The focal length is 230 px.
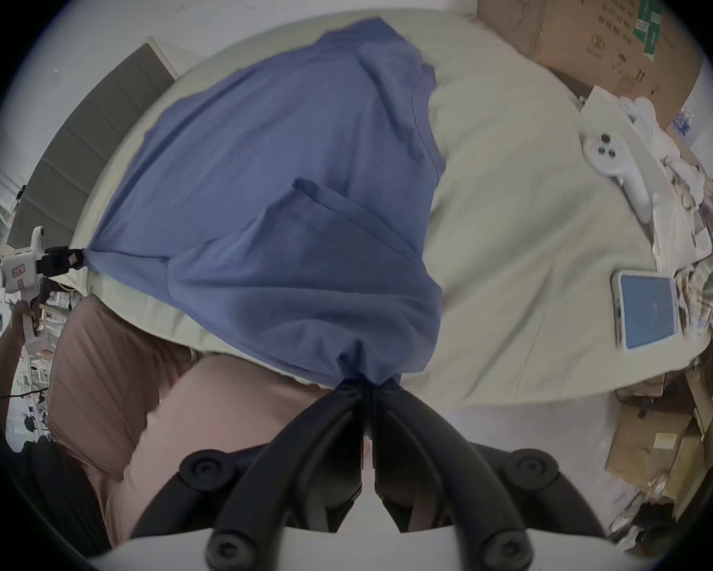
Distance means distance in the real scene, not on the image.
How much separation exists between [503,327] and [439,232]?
0.08m

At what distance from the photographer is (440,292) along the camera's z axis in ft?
0.46

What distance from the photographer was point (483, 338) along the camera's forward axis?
131 mm

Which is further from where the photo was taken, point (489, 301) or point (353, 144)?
point (353, 144)

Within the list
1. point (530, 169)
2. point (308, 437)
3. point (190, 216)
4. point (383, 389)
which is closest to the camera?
point (308, 437)

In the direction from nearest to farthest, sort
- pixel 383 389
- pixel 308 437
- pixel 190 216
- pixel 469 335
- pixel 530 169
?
1. pixel 308 437
2. pixel 383 389
3. pixel 469 335
4. pixel 530 169
5. pixel 190 216

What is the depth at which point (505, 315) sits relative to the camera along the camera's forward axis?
0.13 metres

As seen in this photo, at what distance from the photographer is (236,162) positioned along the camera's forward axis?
0.577 feet

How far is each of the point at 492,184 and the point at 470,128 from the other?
0.246 feet

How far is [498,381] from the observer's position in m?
0.12

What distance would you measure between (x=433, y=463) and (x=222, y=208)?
22.5cm

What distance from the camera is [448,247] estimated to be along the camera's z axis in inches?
5.87

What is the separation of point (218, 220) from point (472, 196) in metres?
0.22

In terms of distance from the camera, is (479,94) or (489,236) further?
(479,94)

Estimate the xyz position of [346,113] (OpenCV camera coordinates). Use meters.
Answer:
(-0.011, -0.157, 0.171)

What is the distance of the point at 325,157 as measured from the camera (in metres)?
0.17

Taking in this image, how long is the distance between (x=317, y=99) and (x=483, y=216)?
0.19 metres

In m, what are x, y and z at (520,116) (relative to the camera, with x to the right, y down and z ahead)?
(0.190, -0.199, 0.172)

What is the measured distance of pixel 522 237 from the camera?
0.462 ft

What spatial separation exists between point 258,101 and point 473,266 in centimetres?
25.6

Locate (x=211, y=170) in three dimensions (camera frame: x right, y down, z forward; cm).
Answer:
(-14.4, -11.1, 17.7)

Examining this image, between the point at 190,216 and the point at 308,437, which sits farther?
the point at 190,216

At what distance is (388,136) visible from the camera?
0.548 ft
